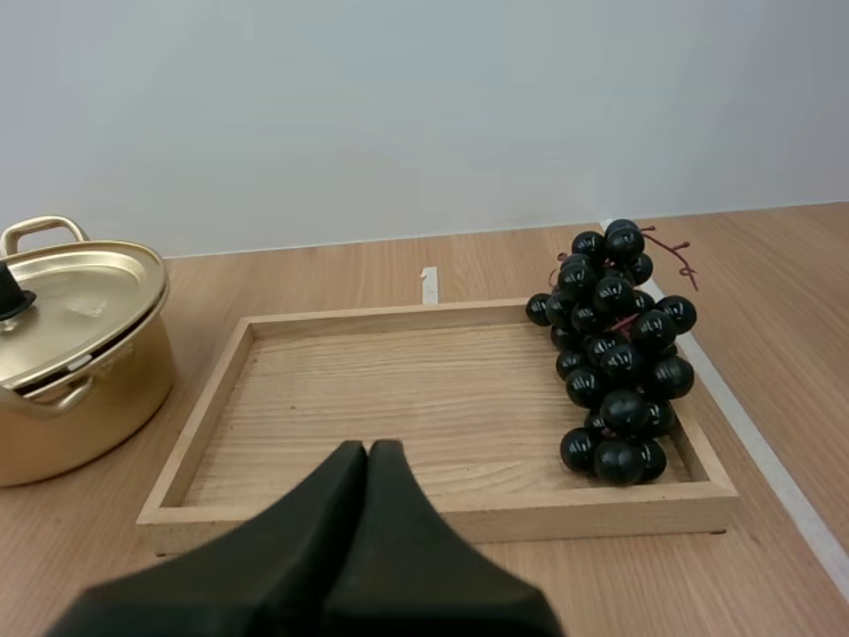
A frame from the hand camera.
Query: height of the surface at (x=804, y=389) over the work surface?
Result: 0.0 centimeters
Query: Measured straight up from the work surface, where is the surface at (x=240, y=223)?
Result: 2.9 centimeters
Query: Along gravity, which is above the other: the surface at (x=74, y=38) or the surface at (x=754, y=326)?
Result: the surface at (x=74, y=38)
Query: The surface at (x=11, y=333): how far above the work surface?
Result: 7.4 centimeters
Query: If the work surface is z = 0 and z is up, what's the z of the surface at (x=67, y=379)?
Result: 6.7 centimeters
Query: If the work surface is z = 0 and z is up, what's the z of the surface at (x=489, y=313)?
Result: 1.8 centimeters
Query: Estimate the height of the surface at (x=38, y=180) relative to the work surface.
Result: 8.6 centimeters
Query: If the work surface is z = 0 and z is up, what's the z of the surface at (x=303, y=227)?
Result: 1.9 centimeters
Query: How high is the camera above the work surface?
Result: 21.7 centimeters
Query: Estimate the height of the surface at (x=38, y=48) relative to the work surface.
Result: 18.4 centimeters
